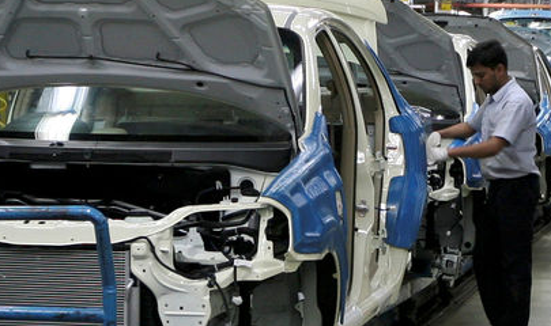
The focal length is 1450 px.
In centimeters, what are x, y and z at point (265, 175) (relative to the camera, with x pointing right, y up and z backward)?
(-3, -5, -537)

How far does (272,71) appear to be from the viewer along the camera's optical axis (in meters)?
5.32

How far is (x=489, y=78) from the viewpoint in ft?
26.1

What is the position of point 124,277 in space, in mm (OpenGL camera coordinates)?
(-498, -380, -4810)

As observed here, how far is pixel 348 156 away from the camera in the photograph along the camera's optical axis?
6595 millimetres

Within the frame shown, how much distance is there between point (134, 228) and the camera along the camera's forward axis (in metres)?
4.78

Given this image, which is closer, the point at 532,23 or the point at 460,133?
the point at 460,133

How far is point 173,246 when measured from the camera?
4861 mm

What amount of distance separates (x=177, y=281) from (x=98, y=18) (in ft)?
3.83

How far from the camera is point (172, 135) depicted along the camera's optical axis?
18.8ft

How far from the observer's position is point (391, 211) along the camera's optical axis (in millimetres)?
6835

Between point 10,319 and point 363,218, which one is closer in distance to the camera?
point 10,319

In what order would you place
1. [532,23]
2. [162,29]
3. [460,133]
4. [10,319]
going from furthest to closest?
1. [532,23]
2. [460,133]
3. [162,29]
4. [10,319]

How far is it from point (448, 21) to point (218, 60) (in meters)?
7.39

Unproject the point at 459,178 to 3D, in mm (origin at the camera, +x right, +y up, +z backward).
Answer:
(1143, -97, -9015)

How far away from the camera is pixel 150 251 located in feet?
15.6

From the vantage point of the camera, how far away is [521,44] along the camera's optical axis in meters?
13.2

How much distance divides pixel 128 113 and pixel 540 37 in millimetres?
11882

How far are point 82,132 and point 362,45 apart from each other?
169 cm

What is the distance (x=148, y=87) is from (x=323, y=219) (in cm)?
81

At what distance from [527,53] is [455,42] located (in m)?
2.43

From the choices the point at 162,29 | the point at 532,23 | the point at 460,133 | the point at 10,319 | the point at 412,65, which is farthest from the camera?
the point at 532,23

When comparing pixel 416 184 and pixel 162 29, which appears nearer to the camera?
pixel 162 29
